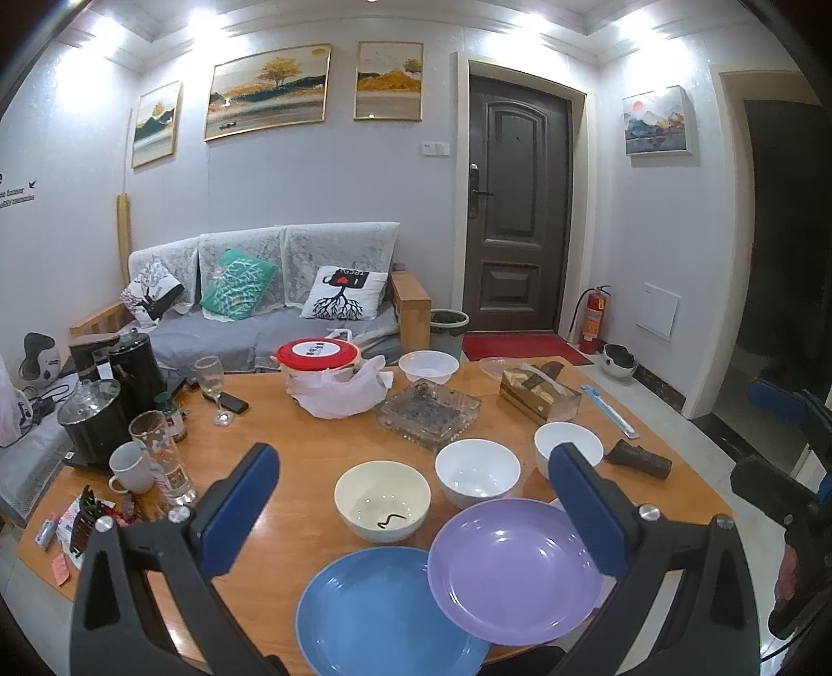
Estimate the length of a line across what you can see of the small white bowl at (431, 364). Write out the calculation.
Real span: about 14.6 cm
Edge pixels: (398, 363), (458, 369)
Apparent span = sqrt((458 - 398)^2 + (369 - 363)^2) = 60 px
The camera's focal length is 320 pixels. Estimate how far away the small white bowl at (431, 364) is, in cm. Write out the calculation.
Distance = focal length * real span / apparent span = 320 * 14.6 / 60 = 77.9 cm
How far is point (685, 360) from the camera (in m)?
1.32
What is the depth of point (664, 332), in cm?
147.3
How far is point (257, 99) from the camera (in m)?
1.29
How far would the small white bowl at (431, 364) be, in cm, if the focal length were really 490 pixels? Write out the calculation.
Distance = focal length * real span / apparent span = 490 * 14.6 / 60 = 119.2 cm
